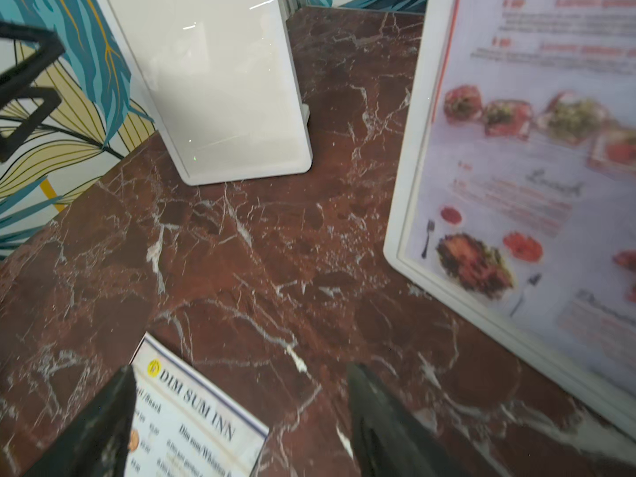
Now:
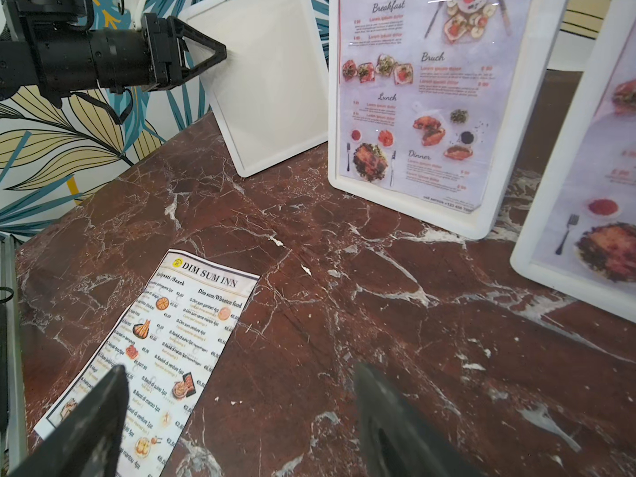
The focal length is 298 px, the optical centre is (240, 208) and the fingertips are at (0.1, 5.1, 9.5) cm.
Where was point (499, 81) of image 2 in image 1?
out of view
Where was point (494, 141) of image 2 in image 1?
out of view
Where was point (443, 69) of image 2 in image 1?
out of view
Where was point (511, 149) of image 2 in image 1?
out of view
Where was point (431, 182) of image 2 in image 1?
[620, 357]
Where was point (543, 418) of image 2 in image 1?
out of view
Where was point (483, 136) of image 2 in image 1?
out of view
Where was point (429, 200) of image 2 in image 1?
[600, 378]
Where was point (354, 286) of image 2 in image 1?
out of view
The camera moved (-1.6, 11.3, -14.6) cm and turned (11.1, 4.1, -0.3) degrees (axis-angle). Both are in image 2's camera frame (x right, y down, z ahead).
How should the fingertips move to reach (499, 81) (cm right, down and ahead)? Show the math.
Match in image 1: out of view, so can't triangulate
Depth ≈ 21.0 cm
Right of the camera ≈ 18.3 cm
Down from the camera ≈ -8.3 cm
From the fingertips = (right, down, depth) − fingertips = (18.3, -8.3, 21.0) − (0.1, 5.1, 9.5) = (18.2, -13.4, 11.5) cm
Between the fingers? no
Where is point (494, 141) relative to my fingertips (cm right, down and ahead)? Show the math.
Match in image 1: out of view, so can't triangulate
Depth ≈ 22.6 cm
Right of the camera ≈ 19.4 cm
Down from the camera ≈ -4.7 cm
From the fingertips = (right, down, depth) − fingertips = (19.4, -4.7, 22.6) − (0.1, 5.1, 9.5) = (19.3, -9.8, 13.1) cm
Between the fingers? no
